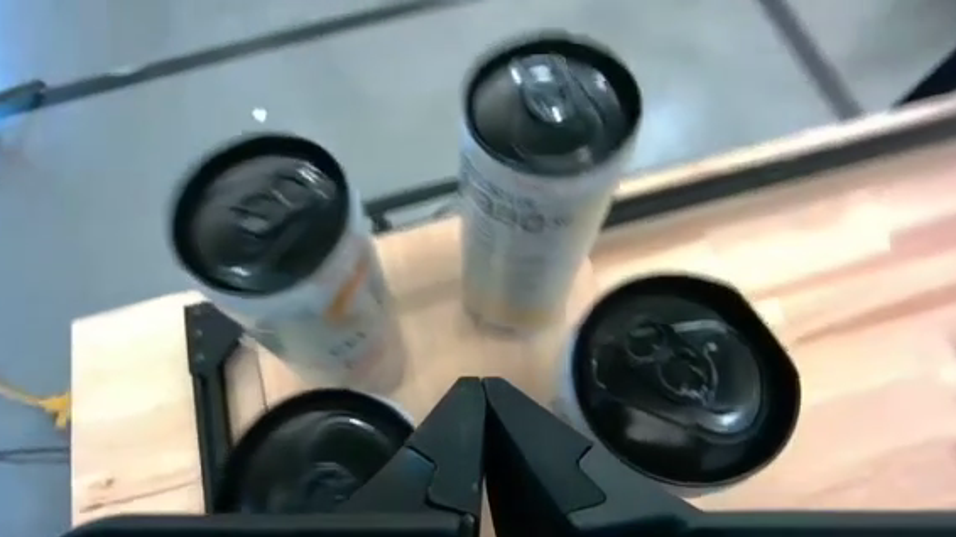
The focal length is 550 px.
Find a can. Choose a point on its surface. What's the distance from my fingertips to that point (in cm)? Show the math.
Where the fingertips would meet: at (485, 404), depth: about 11.0 cm
Can: at (553, 93), depth: about 16.6 cm
Forward = object depth - fingertip depth = 16.6 - 11.0 = 5.6 cm
Right of the fingertips: about 2.6 cm
Down from the fingertips: about -8.5 cm
Straight-line distance = sqrt(forward^2 + right^2 + down^2) = sqrt(5.6^2 + 2.6^2 + (-8.5)^2) = 10.5 cm
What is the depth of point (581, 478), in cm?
6.5
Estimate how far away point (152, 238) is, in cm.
152.9
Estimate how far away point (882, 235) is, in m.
0.46
